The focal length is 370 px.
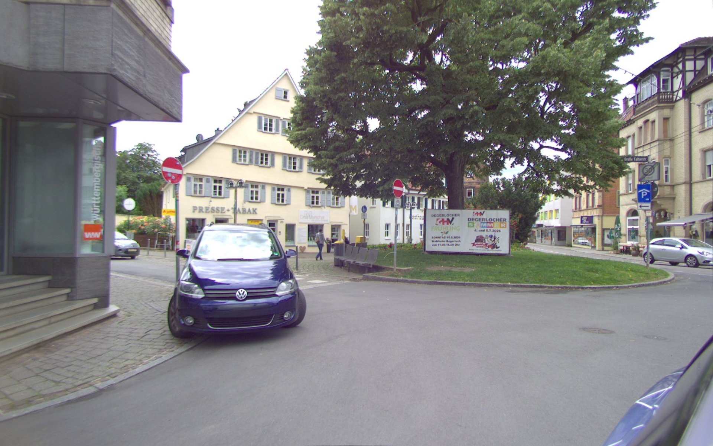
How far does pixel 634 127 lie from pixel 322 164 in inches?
1330

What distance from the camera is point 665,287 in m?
9.34

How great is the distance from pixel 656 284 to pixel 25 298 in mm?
13463

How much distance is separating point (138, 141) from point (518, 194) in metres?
45.3

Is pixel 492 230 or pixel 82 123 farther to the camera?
pixel 492 230

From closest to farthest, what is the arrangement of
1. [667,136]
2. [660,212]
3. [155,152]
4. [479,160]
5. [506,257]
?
[506,257]
[479,160]
[667,136]
[660,212]
[155,152]

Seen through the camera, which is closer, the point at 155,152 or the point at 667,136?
the point at 667,136

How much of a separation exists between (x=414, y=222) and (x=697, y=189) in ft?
68.2

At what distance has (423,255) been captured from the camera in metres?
14.6

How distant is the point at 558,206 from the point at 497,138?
58.3 meters

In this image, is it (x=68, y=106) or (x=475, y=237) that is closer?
(x=68, y=106)

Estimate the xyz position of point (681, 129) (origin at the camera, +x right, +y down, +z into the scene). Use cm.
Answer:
(2418, -632, 2700)

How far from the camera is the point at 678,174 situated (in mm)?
27369

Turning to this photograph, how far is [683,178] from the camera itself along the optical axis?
26.9 metres

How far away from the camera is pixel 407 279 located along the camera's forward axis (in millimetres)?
10836

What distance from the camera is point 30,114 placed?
579cm

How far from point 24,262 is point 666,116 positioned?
3700cm

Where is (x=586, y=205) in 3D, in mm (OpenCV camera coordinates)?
(29676, -1564, 46497)

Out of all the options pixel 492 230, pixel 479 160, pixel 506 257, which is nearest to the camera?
pixel 506 257

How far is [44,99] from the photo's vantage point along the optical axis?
198 inches

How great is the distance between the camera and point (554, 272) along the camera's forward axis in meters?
10.5

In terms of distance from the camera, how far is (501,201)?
3094 centimetres

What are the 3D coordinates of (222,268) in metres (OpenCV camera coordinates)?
(-1.81, 0.66, 5.13)
